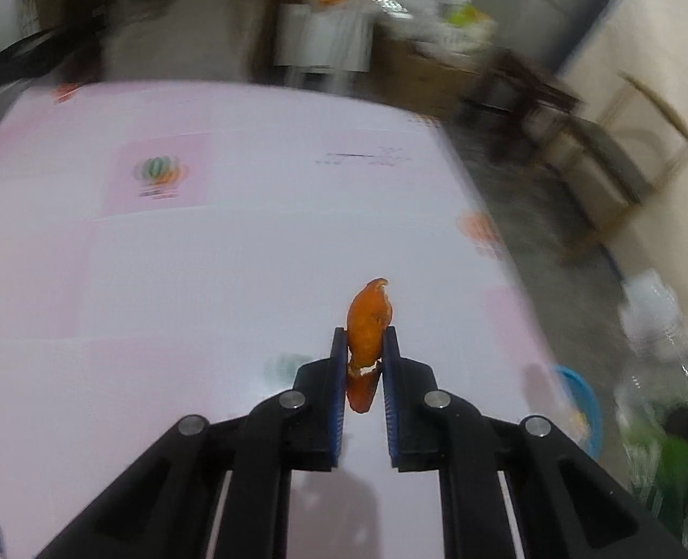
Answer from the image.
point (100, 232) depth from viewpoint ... 20.6 cm.
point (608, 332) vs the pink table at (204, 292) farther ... Point (608, 332).
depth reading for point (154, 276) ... 20.3 cm.
